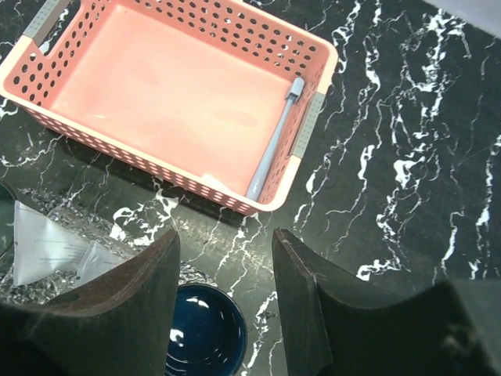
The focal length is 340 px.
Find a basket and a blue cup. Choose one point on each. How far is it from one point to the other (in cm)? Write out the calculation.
Basket: pixel (165, 74), depth ≈ 42.6 cm
Blue cup: pixel (209, 329), depth ≈ 35.5 cm
Gap across the image ≈ 29.7 cm
Depth gap = 42.6 - 35.5 = 7.1 cm
Straight-line distance = sqrt(gap across the image^2 + depth gap^2) = sqrt(29.7^2 + 7.1^2) = 30.5 cm
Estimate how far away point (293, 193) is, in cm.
41.6
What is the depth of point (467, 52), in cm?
51.2
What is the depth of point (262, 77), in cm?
44.4
